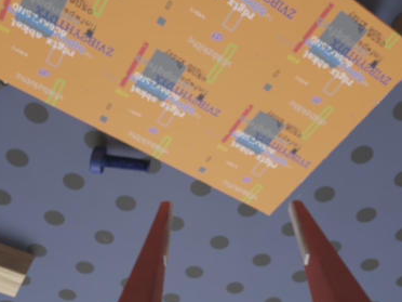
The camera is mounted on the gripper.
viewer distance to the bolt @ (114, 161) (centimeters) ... 30.2
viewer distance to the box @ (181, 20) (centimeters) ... 17.8
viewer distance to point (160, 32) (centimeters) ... 18.2
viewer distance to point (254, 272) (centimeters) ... 40.5
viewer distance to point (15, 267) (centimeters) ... 37.3
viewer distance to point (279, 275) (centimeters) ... 40.8
